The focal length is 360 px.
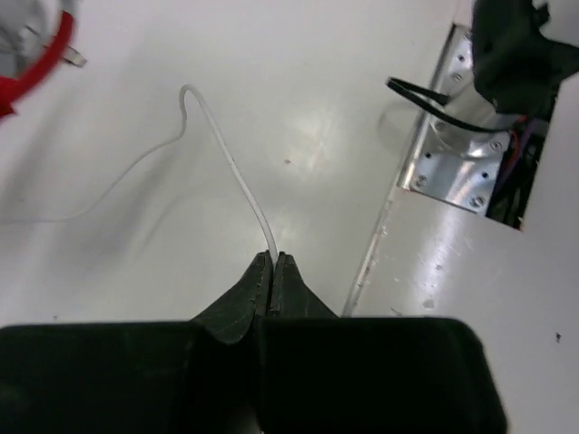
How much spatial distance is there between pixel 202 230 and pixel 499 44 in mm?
300

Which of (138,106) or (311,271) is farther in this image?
(138,106)

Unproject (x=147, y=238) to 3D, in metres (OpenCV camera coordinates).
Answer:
(-0.150, 0.023, 0.375)

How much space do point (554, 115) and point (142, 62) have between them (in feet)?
1.516

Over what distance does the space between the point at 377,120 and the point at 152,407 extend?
393mm

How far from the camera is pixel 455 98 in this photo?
33.7 centimetres

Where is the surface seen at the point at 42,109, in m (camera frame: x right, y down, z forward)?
(-0.285, -0.124, 0.409)

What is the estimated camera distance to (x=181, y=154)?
1.281 ft

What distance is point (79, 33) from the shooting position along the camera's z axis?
0.425m

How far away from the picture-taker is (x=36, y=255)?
377mm

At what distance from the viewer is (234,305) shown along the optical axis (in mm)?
89

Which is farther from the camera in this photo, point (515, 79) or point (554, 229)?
point (554, 229)

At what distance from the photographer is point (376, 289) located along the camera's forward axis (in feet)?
1.146

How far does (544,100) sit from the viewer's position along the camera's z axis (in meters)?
0.257

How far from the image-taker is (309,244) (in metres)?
0.366

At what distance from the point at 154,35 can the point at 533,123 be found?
438mm

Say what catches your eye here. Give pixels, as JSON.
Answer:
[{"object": "thin white cable", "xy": [237, 172]}]

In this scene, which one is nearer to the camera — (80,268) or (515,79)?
(515,79)
